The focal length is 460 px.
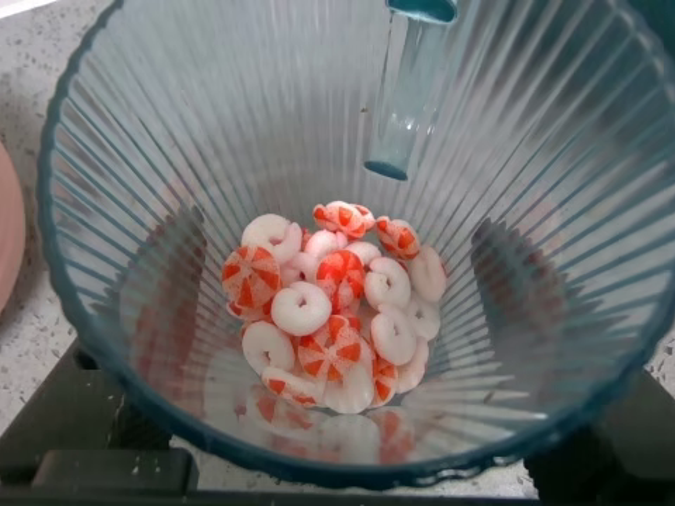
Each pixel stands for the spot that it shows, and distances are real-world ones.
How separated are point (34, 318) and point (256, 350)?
0.121 metres

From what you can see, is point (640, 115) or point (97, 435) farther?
point (640, 115)

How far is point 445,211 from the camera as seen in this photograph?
0.139m

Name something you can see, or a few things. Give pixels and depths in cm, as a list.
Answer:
- cup (585, 167): 9.9 cm
- solid (332, 316): 12.1 cm

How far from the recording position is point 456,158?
131mm

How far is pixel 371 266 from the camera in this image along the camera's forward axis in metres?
0.126

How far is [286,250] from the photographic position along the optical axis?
12.7cm

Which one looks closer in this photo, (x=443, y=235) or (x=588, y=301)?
(x=588, y=301)

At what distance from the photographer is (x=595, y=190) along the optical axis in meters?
0.097

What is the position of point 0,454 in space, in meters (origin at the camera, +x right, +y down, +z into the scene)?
(-0.048, 0.029, 0.060)

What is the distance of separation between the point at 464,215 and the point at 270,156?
5.9 cm

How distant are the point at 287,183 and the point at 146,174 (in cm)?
5.1

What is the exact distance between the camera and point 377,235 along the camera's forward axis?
135mm

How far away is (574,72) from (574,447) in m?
0.074

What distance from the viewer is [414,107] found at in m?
0.131

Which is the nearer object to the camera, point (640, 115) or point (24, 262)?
point (640, 115)

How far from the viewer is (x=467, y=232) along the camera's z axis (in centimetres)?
13.2

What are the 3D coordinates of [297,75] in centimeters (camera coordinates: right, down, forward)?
(-1.1, -4.9, 12.5)
